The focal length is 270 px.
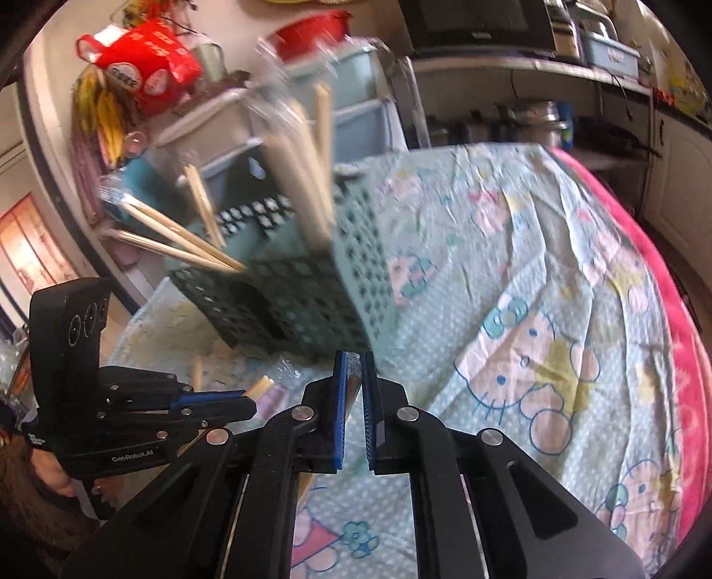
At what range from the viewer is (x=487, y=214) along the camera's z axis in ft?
0.974

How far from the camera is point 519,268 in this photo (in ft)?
0.732

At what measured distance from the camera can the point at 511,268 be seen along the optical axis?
0.742 feet

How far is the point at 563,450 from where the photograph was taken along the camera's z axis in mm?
108

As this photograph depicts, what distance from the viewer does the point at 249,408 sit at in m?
0.165

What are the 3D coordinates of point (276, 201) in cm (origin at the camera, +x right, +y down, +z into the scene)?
(-6.2, -7.3, 20.7)

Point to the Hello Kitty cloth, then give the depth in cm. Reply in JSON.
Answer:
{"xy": [534, 312], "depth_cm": 18.5}

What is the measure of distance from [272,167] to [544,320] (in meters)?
0.210

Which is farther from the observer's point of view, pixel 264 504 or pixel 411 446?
pixel 411 446

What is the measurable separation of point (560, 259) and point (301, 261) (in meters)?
0.239

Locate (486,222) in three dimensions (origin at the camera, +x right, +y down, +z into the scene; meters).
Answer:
(0.156, -0.083, 0.286)

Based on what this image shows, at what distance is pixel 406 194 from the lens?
0.385 m

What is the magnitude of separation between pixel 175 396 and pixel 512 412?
0.230 meters

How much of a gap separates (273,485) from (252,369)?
20.3cm

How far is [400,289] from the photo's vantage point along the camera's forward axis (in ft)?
0.830

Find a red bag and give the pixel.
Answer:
[143, 63]

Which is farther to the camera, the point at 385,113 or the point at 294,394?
the point at 385,113

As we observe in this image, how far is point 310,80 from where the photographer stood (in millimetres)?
517

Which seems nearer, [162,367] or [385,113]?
[162,367]
